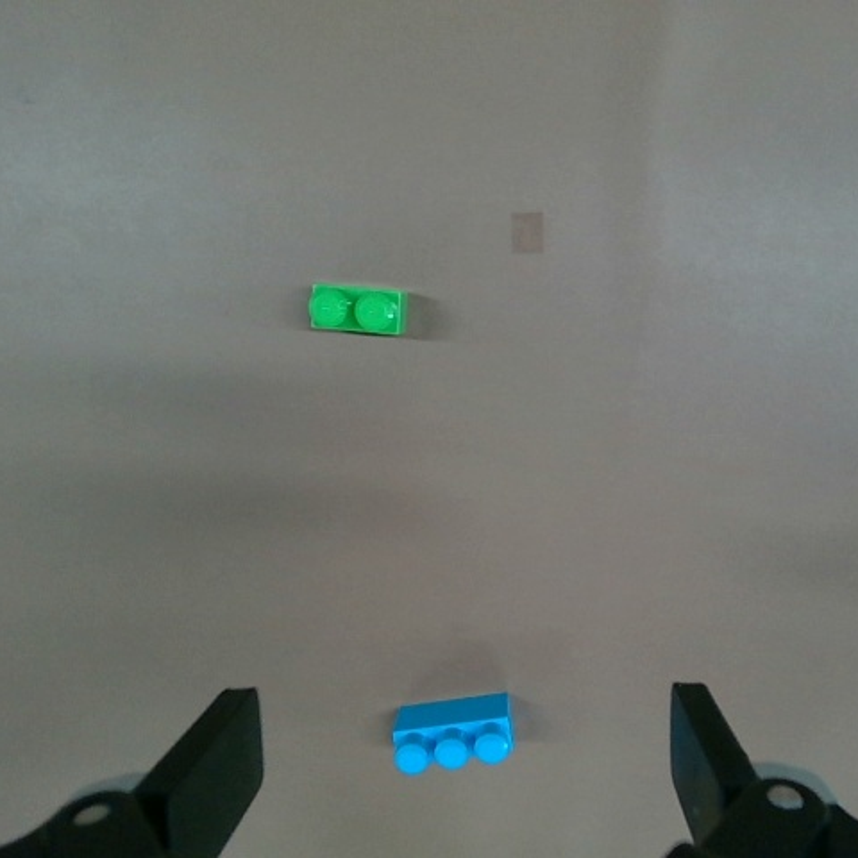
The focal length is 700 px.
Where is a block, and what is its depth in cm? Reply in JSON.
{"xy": [445, 733], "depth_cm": 55.0}
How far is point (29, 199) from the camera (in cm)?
50.5
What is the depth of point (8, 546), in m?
0.552
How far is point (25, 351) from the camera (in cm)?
52.4
